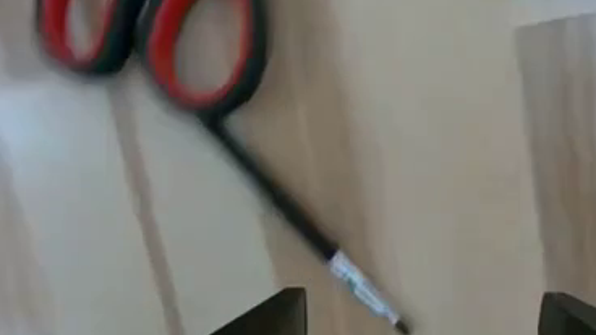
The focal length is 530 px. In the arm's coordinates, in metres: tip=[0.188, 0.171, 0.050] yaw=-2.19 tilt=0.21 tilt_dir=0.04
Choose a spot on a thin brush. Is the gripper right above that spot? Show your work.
Thin brush: at (310, 232)
Going straight down, the gripper lands at: (434, 243)
Gap right in the image ≈ -0.040 m
Gap up in the image ≈ 0.003 m
Image right, in the arm's axes = (cos(yaw), sin(yaw)) = (cos(-2.19), sin(-2.19)) = (-0.580, -0.814)
Image up, in the arm's axes = (-sin(yaw), cos(yaw)) = (0.814, -0.580)
Move = gap right · image right + gap up · image up = -0.040 · (-0.580, -0.814) + 0.003 · (0.814, -0.580) = (0.026, 0.031) m
Target = tip + move = (0.188, 0.171) + (0.026, 0.031) = (0.214, 0.202) m
Length of the move = √(0.026² + 0.031²) = 0.040 m
Lined up (within 0.02 m)? 0.040 ≥ 0.02, so no
